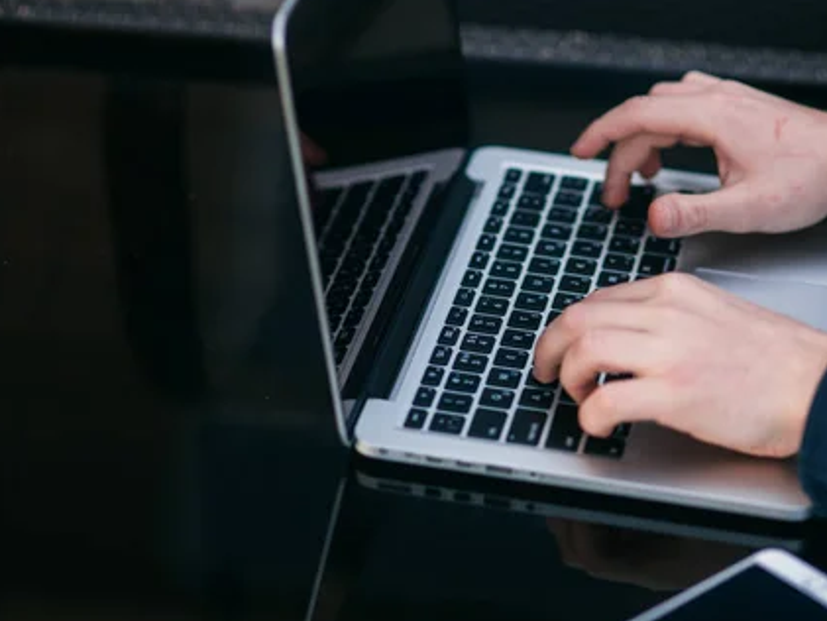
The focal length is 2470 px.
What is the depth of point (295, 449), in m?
1.239
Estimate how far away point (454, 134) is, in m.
1.436
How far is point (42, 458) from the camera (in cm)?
122.9
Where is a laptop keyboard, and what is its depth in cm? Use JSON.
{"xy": [527, 299], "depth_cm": 131.9}
